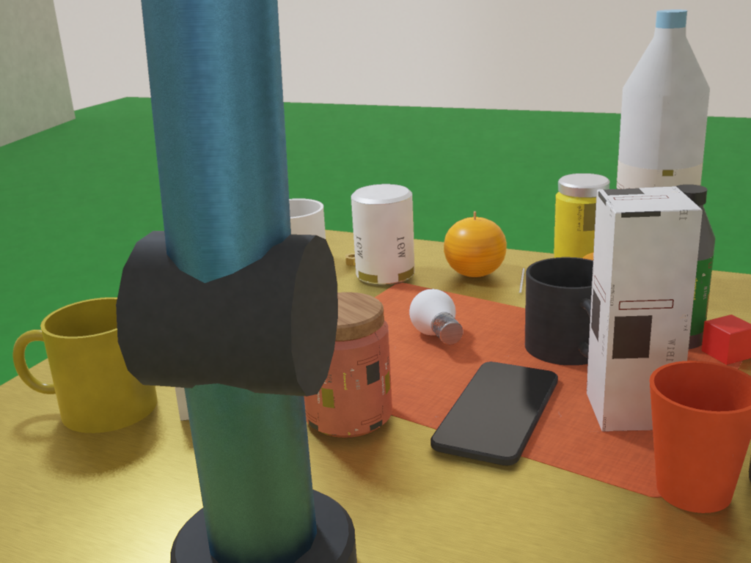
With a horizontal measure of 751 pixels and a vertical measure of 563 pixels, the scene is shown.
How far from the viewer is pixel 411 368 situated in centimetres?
82.1

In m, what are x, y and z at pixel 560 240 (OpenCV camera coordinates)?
(0.223, -0.050, 1.001)

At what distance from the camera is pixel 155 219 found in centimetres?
357.0

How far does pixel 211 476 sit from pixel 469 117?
494.7cm

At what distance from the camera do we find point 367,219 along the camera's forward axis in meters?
0.991

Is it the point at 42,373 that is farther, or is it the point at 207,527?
the point at 42,373

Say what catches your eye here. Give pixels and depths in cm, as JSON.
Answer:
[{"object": "phone", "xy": [496, 413], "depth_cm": 71.9}, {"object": "bulb", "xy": [436, 316], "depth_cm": 84.9}]

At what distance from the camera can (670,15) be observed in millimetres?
844

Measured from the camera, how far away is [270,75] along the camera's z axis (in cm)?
43.1

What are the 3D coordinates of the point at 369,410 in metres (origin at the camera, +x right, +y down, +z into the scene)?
(-0.005, 0.109, 0.701)

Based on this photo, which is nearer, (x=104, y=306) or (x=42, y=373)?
(x=104, y=306)

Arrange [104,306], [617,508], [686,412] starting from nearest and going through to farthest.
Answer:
1. [686,412]
2. [617,508]
3. [104,306]

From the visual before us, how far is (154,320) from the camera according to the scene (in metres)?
0.447

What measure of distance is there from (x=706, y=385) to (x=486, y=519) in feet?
0.632

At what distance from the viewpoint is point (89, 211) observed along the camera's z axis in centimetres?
373.5

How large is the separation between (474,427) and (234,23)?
41.3cm

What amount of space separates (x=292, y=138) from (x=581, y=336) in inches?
168.88

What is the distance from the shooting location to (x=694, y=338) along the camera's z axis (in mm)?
825
